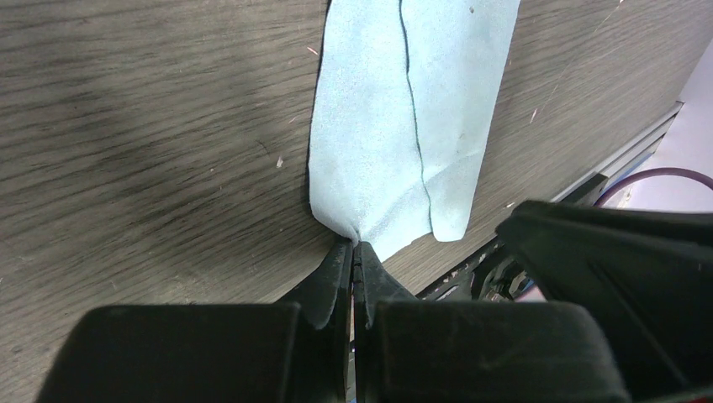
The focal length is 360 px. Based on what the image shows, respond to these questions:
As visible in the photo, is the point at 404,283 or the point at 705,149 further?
the point at 705,149

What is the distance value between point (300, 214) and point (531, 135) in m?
0.16

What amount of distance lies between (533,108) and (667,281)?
0.11m

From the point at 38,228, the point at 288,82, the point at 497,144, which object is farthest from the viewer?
the point at 497,144

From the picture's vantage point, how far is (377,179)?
5.55 inches

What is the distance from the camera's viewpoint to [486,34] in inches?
5.40

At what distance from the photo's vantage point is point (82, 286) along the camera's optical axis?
9.0 cm

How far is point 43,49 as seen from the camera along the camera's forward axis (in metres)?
0.06

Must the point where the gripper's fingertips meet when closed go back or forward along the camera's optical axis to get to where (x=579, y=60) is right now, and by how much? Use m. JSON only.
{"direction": "forward", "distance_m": 0.055}

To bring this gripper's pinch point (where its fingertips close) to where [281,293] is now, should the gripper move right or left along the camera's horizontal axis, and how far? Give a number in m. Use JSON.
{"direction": "left", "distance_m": 0.027}

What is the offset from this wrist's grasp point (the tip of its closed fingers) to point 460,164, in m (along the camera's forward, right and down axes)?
(0.023, 0.052, -0.037)

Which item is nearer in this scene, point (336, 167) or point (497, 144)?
point (336, 167)

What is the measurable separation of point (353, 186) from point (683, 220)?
134mm

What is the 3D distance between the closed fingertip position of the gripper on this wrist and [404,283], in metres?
0.07

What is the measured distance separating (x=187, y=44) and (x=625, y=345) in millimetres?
175

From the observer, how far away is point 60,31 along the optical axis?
65 mm

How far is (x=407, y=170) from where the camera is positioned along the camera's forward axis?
0.15 m

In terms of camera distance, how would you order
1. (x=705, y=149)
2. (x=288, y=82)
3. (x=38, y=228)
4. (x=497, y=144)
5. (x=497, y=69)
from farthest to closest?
(x=705, y=149) > (x=497, y=144) > (x=497, y=69) > (x=288, y=82) > (x=38, y=228)

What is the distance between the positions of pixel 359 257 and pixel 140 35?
0.08 meters

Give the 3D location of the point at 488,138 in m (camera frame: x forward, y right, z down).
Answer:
(0.185, 0.068, -0.033)

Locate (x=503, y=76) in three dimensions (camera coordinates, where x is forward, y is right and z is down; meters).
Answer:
(0.163, 0.066, -0.058)

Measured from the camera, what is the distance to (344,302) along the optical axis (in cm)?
8.9

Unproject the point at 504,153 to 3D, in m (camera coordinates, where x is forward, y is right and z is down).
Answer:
(0.204, 0.083, -0.029)

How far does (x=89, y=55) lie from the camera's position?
0.07 meters

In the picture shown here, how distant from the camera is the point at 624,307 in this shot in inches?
5.30

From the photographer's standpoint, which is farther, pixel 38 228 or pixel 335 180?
pixel 335 180
